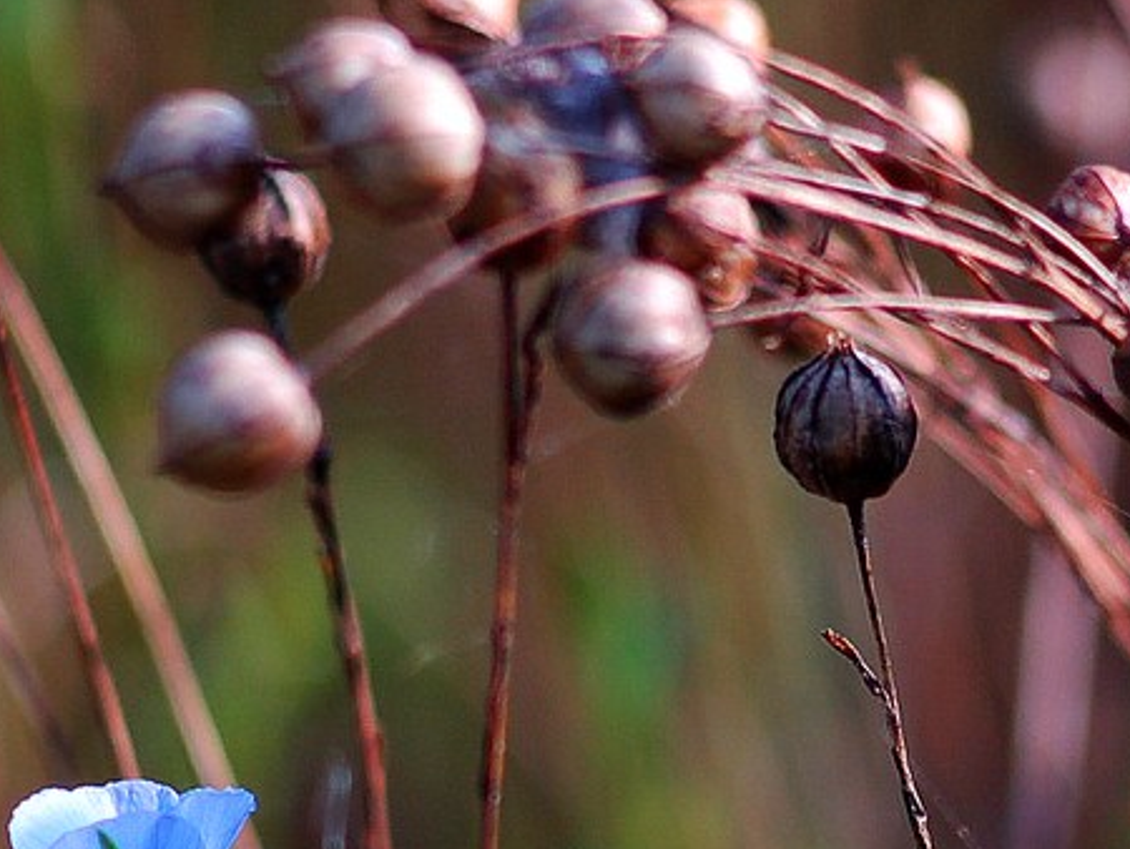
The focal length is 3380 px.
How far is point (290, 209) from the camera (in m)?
0.187
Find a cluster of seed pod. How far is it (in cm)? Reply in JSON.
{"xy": [528, 182], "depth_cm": 17.4}
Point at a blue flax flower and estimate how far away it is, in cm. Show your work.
Position in the image: (139, 840)
Edges: (13, 847), (239, 832)
Size in the image = sqrt((239 - 13)**2 + (847 - 832)**2) = 226 px
True size ~ 1.2 cm
Distance from the camera = focal length * true size / size in the image = 3380 * 1.2 / 226 = 17.9 cm
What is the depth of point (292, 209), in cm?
18.8
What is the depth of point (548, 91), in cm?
17.5
